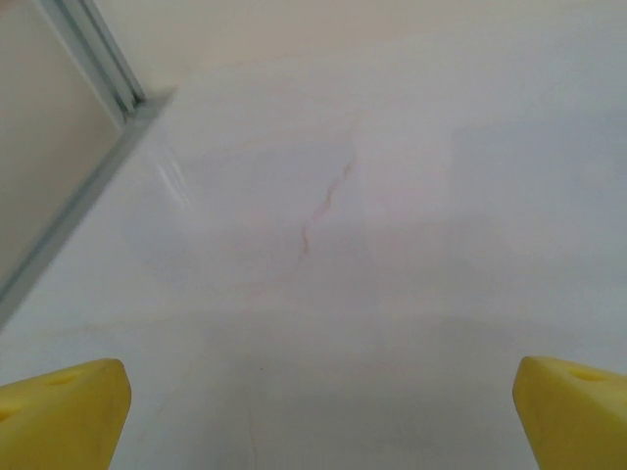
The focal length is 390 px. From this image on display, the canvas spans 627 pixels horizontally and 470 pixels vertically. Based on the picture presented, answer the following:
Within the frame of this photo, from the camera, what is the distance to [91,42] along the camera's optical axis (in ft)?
1.41

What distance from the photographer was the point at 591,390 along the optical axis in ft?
0.23

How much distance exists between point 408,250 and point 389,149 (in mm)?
95

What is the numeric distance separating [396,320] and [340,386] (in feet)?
0.13

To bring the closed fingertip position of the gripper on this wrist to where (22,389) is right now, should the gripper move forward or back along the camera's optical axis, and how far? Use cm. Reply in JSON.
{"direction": "back", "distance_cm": 1.7}

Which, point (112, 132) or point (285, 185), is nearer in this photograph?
point (285, 185)

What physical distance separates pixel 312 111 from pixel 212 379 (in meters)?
0.24

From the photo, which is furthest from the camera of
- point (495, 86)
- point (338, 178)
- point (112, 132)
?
point (112, 132)

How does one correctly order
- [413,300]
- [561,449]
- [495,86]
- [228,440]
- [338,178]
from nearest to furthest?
[561,449] → [228,440] → [413,300] → [338,178] → [495,86]

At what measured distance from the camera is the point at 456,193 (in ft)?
0.75

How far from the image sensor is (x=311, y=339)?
0.18 m

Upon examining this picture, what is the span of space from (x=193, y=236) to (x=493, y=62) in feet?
0.94

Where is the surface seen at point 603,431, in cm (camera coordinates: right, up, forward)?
(5.0, -3.4, 6.6)

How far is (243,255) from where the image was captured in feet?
0.76

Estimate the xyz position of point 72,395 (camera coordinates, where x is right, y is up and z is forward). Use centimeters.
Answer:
(-4.8, -3.2, 7.6)

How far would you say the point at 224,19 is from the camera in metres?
0.42

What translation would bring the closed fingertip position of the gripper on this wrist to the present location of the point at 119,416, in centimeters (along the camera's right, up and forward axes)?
(-4.8, -0.9, -0.2)

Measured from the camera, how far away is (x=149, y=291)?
22.8cm

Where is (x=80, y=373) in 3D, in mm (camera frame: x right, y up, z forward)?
(-51, -30, 83)

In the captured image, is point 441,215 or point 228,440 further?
point 441,215

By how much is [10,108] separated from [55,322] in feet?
0.82

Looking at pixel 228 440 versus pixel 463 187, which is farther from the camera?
pixel 463 187

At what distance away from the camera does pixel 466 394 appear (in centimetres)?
15.2

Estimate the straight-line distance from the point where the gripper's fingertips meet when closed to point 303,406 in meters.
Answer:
0.08

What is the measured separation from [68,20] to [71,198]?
0.628ft

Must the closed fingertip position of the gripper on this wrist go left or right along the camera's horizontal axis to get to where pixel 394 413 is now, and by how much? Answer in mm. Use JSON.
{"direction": "right", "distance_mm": 30}

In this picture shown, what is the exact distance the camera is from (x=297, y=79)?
386mm
